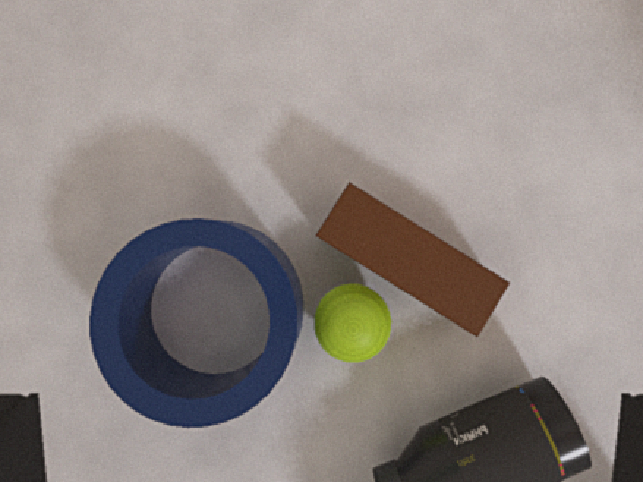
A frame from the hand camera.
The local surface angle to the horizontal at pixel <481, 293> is 0°.
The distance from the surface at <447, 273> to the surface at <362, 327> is 5.2cm.
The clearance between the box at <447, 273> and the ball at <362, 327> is 0.9cm.
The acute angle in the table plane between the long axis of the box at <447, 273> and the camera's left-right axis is 32°.
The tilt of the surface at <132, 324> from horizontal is 90°.
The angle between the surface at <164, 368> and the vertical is 0°.
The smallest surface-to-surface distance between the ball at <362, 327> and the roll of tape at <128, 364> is 0.7cm.
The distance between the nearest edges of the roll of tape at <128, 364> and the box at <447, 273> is 2.2cm.
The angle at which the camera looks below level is 88°.
